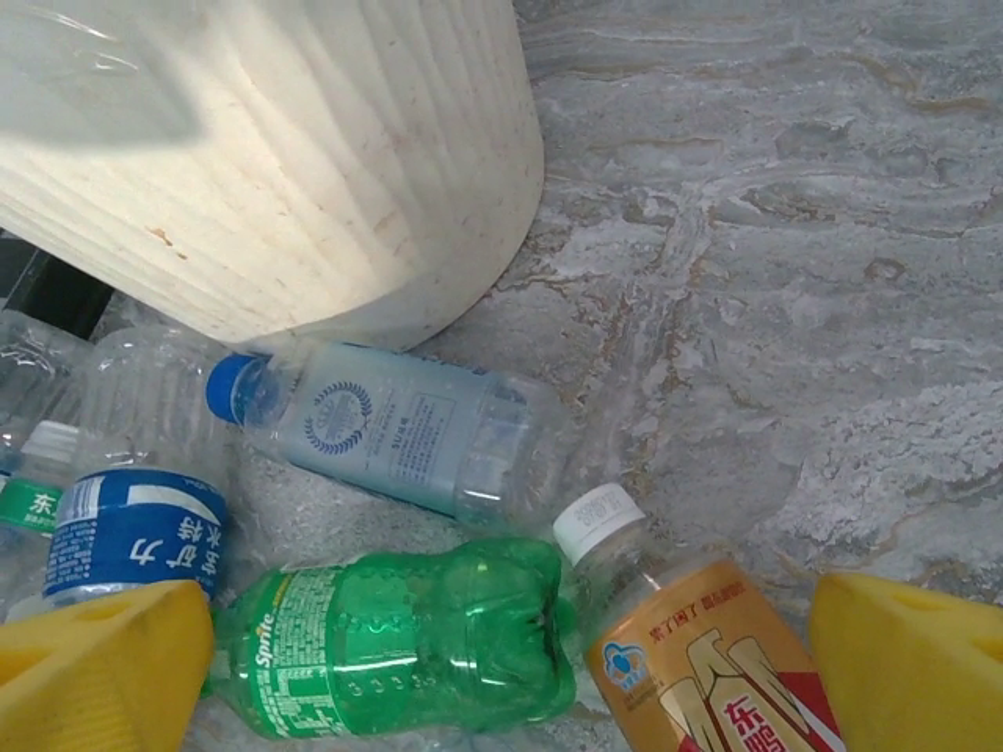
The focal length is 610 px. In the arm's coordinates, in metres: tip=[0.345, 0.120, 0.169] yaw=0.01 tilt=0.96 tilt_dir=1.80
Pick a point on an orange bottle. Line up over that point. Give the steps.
Orange bottle: pixel (698, 666)
Spot straight below the gripper: (611, 646)
Error right in the picture ≈ 0.024 m
Error up in the picture ≈ -0.006 m
Picture right, in the arm's axes = (cos(yaw), sin(yaw)) = (cos(0.01), sin(0.01)) = (1.000, 0.010)
Picture up, in the arm's axes = (-sin(yaw), cos(yaw)) = (-0.010, 1.000)
Move = error right * picture right + error up * picture up = 0.024 * (1.000, 0.010) + (-0.006) * (-0.010, 1.000) = (0.024, -0.006) m
Target = tip + move = (0.345, 0.120) + (0.024, -0.006) = (0.369, 0.114) m
Length of the move = sqrt(0.024^2 + (-0.006)^2) = 0.025 m
Already lined up (within 0.02 m)? 0.025 >= 0.02, so no
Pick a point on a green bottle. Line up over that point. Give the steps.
Green bottle: pixel (387, 643)
Spot straight below the gripper: (611, 646)
Error right in the picture ≈ -0.069 m
Error up in the picture ≈ 0.003 m
Picture right, in the arm's axes = (cos(yaw), sin(yaw)) = (cos(0.01), sin(0.01)) = (1.000, 0.010)
Picture up, in the arm's axes = (-sin(yaw), cos(yaw)) = (-0.010, 1.000)
Move = error right * picture right + error up * picture up = -0.069 * (1.000, 0.010) + 0.003 * (-0.010, 1.000) = (-0.069, 0.002) m
Target = tip + move = (0.345, 0.120) + (-0.069, 0.002) = (0.276, 0.122) m
Length of the move = sqrt((-0.069)^2 + 0.002^2) = 0.069 m
Already lined up (within 0.02 m)? 0.069 >= 0.02, so no
